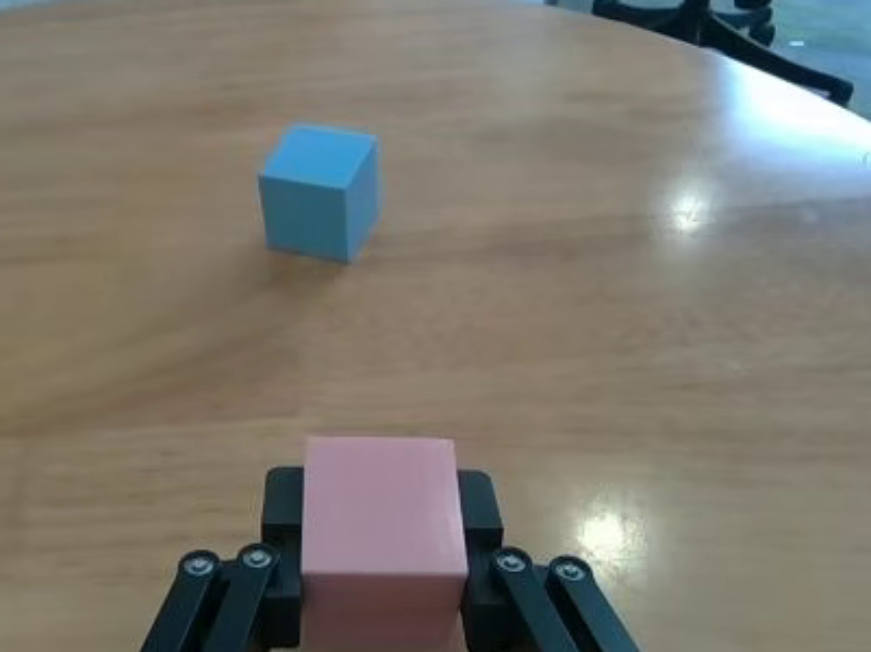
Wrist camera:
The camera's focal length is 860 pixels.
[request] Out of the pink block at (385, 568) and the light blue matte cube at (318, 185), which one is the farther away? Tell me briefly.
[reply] Looks like the light blue matte cube.
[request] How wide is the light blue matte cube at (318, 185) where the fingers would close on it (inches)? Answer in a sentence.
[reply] That'd be about 1.6 inches.
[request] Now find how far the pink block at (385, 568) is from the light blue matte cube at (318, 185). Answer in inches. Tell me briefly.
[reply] Approximately 5.6 inches.
